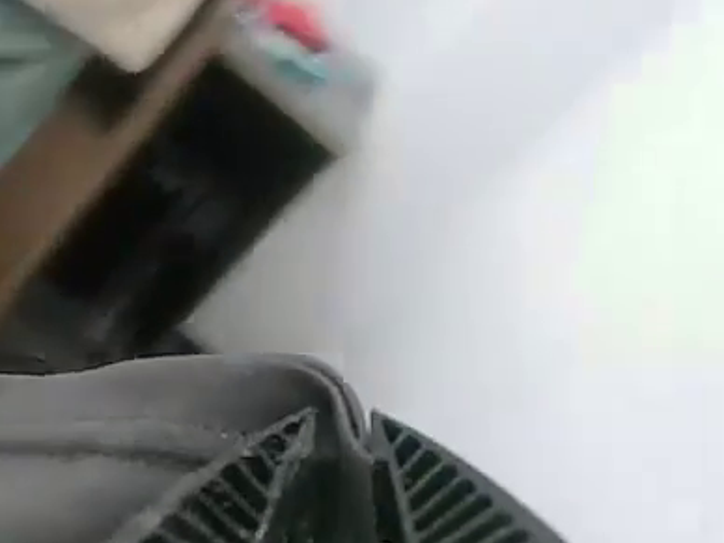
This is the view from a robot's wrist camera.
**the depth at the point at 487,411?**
105.5 centimeters

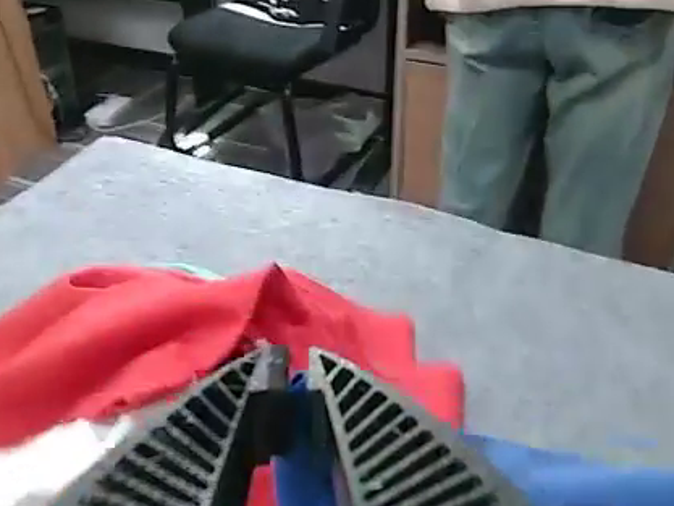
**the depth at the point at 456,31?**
106.6 centimeters

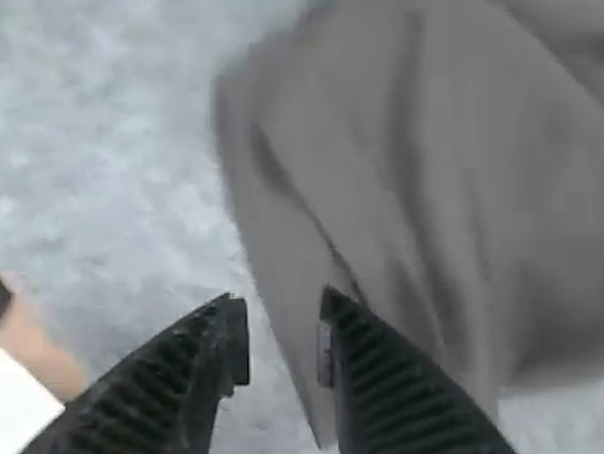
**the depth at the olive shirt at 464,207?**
16.2 centimeters

